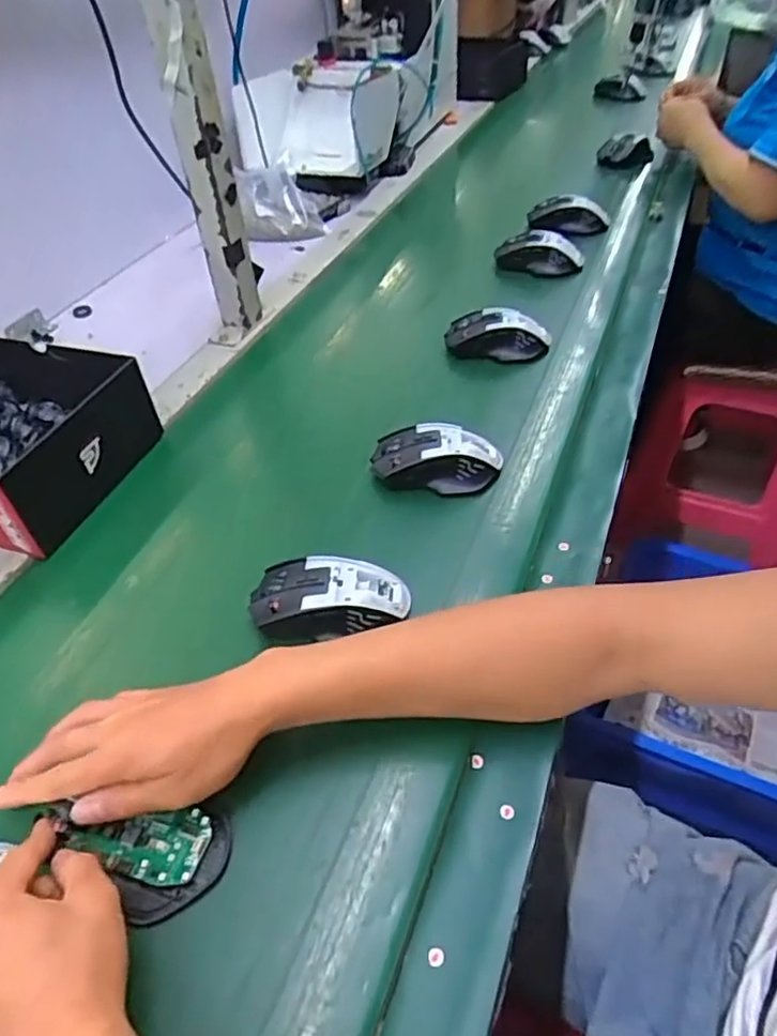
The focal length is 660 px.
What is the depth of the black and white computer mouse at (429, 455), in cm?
60.2
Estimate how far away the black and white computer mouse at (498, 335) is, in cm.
74.8
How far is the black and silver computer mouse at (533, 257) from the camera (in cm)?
88.7
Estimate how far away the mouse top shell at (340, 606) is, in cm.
49.4
